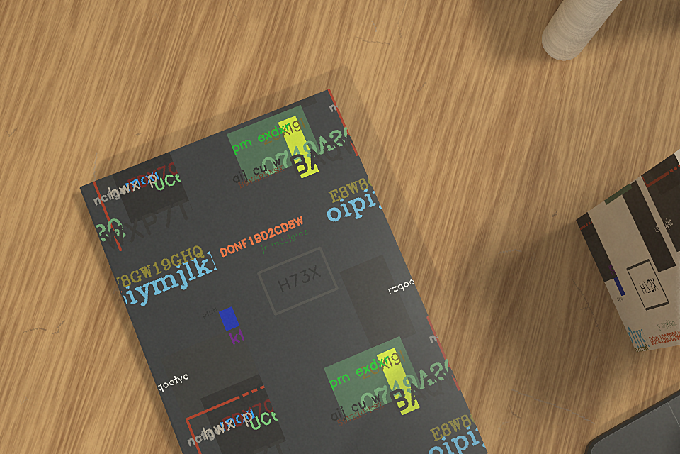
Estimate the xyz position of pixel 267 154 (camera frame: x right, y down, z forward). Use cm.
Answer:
(-3.9, -3.9, 55.1)

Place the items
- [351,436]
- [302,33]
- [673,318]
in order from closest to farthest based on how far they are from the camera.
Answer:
[673,318] < [351,436] < [302,33]

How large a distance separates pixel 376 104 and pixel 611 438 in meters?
0.221

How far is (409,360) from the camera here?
53.5 cm

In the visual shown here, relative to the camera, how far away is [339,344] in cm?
53.5

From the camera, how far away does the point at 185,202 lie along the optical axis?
1.787ft

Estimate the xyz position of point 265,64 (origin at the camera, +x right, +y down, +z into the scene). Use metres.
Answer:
(-0.042, -0.091, 0.575)

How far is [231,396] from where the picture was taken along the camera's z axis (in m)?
0.528

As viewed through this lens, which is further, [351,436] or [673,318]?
[351,436]

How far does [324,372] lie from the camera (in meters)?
0.532

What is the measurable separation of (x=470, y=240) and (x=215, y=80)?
0.168 meters

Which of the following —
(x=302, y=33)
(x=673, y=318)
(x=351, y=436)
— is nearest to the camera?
(x=673, y=318)

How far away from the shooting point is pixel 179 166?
0.548 metres

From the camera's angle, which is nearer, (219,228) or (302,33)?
(219,228)

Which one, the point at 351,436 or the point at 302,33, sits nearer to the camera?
the point at 351,436

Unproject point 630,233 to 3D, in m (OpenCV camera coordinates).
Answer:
(0.141, 0.003, 0.495)

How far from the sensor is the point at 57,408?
1.762 feet

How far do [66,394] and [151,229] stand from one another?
0.098m

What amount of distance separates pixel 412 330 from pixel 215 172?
135mm

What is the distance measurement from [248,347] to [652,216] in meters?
0.213

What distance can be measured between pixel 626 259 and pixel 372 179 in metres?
0.143

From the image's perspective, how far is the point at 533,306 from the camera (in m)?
0.557

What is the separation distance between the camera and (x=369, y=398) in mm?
530
